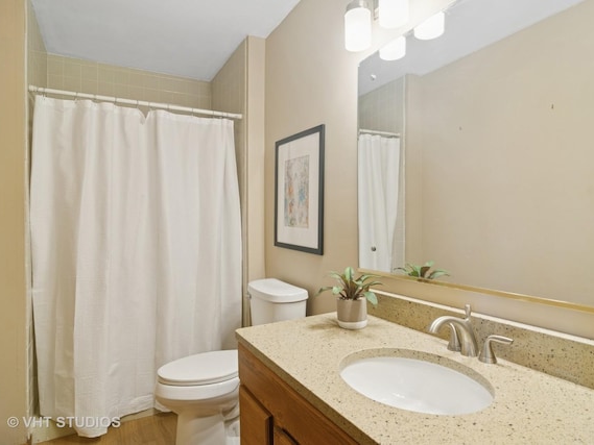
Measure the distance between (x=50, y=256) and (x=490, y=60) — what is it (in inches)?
89.6

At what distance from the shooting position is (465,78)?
1.08 m

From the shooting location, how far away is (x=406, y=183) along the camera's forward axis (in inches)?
50.6

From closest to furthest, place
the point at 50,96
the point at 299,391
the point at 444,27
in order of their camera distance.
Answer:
the point at 299,391 < the point at 444,27 < the point at 50,96

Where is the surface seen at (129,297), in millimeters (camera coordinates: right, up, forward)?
(-1005, -453, 2119)

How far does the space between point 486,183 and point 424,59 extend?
0.51 meters

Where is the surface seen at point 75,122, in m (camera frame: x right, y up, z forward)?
(-1.27, 0.57, 2.02)

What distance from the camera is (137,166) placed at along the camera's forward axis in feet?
7.06

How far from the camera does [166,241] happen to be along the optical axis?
85.8 inches

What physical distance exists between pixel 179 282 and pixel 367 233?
135 centimetres

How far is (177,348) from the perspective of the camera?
2.23 meters

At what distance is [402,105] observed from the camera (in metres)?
1.31

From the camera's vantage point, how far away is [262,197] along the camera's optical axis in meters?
2.42

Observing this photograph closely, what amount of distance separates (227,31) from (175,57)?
2.04 feet

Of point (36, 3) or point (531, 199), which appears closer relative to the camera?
point (531, 199)

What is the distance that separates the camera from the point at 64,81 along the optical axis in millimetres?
2720

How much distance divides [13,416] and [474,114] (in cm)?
252

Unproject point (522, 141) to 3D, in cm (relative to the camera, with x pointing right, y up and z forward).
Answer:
(61, 22, 92)

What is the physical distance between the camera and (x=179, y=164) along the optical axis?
2259mm

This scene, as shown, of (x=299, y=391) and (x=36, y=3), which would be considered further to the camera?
(x=36, y=3)

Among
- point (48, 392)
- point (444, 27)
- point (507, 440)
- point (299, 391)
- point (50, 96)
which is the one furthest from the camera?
point (50, 96)

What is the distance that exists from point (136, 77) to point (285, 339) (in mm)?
2755

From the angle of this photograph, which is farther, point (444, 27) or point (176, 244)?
point (176, 244)
